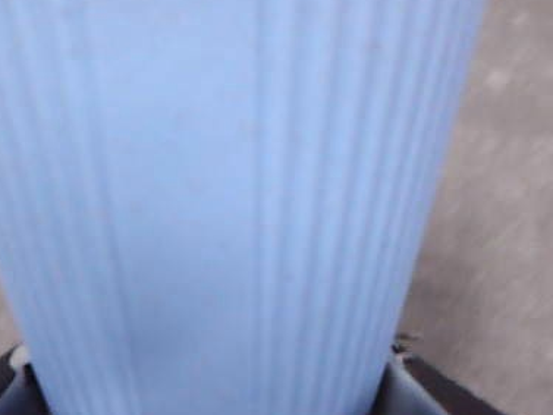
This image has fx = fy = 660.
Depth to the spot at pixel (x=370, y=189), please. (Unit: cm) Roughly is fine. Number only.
7
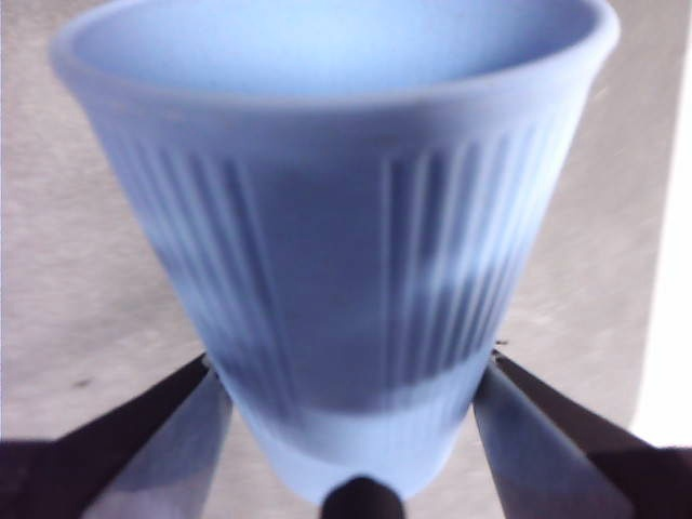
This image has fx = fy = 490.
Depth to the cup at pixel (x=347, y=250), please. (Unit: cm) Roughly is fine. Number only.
7
